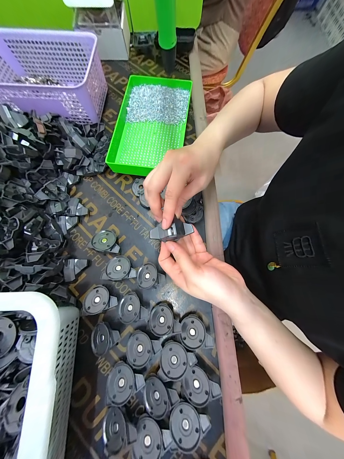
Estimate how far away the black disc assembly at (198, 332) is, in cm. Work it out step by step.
Opposite edges: (192, 314), (192, 350)
Actual size ≈ 5.8 cm
Size in pixels = 350 - 314 = 36 px
Focal length ≈ 150 px
Distance = focal length · actual size / size in pixels = 150 · 5.8 / 36 = 24.2 cm
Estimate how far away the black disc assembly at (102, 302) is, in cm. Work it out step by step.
Opposite edges: (82, 303), (117, 303)
Actual size ≈ 5.9 cm
Size in pixels = 117 - 82 = 35 px
Distance = focal length · actual size / size in pixels = 150 · 5.9 / 35 = 25.3 cm
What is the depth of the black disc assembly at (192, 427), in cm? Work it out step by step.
Opposite edges: (206, 414), (181, 451)
Actual size ≈ 6.3 cm
Size in pixels = √((206 - 181)² + (451 - 414)²) = 45 px
Distance = focal length · actual size / size in pixels = 150 · 6.3 / 45 = 21.0 cm
